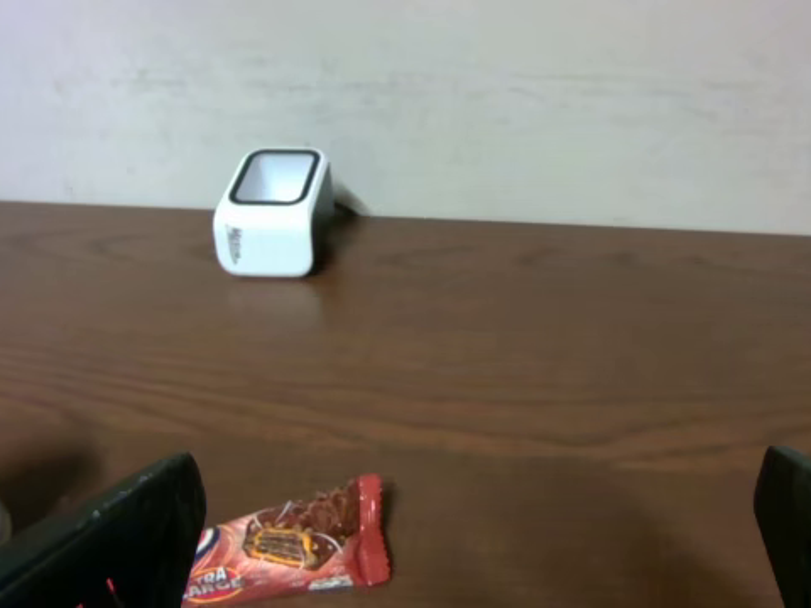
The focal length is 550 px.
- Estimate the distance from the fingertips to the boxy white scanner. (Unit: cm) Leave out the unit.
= 42.9
